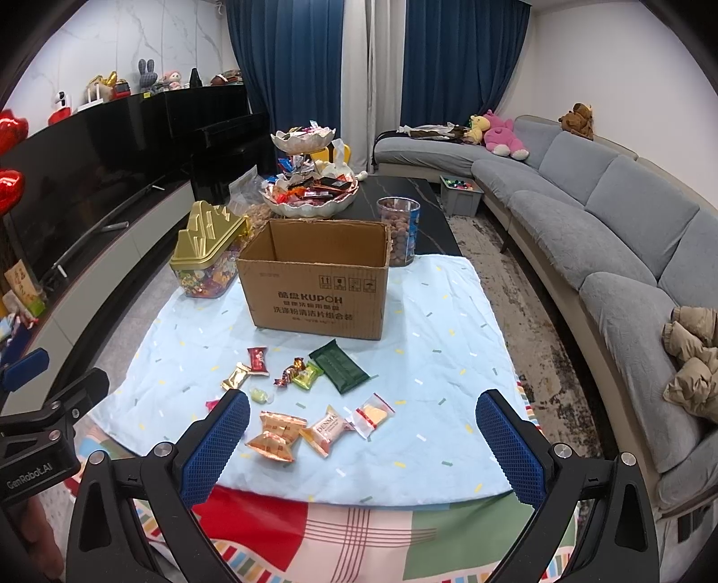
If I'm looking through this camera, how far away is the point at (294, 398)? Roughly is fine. Estimated at 0.39 meters.
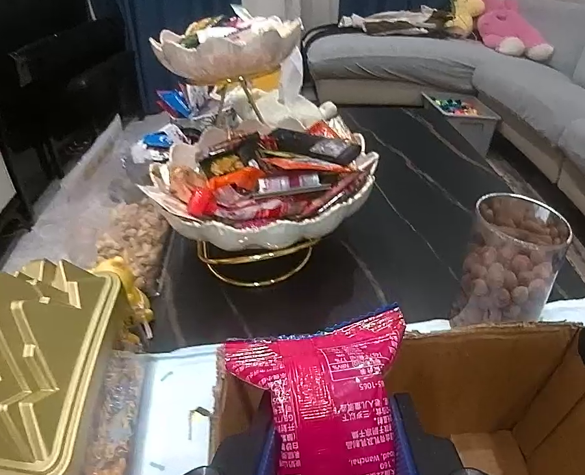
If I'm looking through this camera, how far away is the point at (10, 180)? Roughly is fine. Estimated at 1.31 meters.
